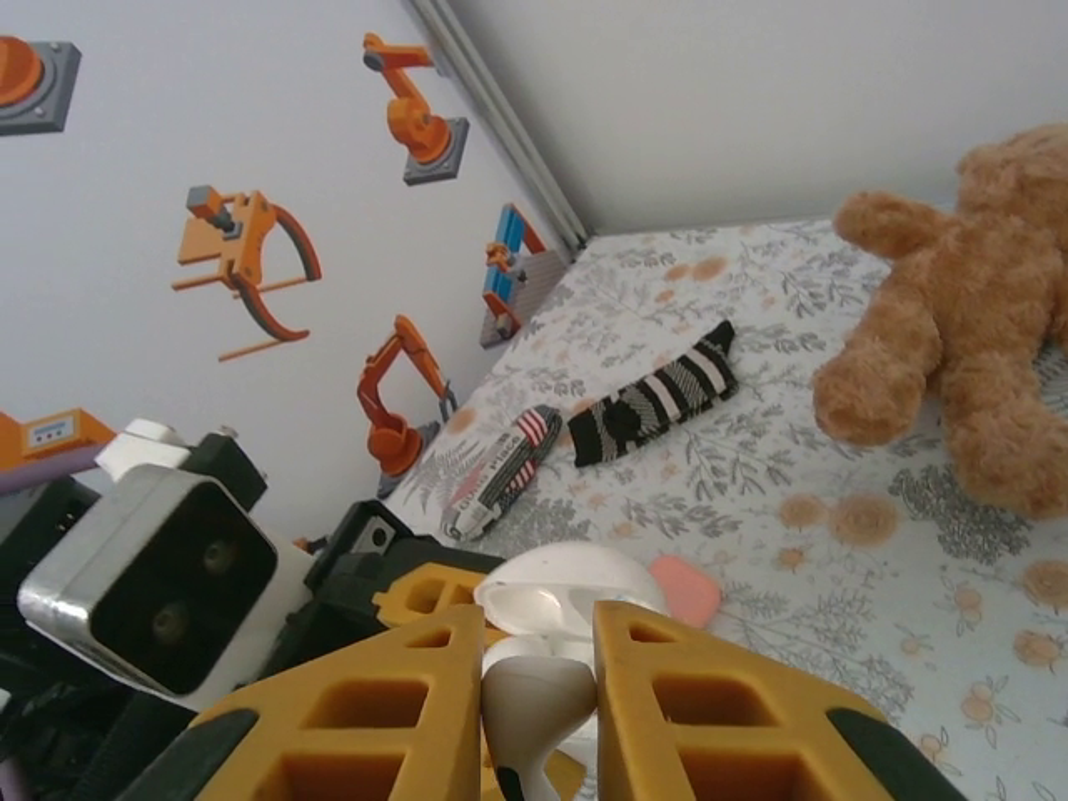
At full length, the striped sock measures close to 6.3 in.
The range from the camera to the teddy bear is 16.4 in.
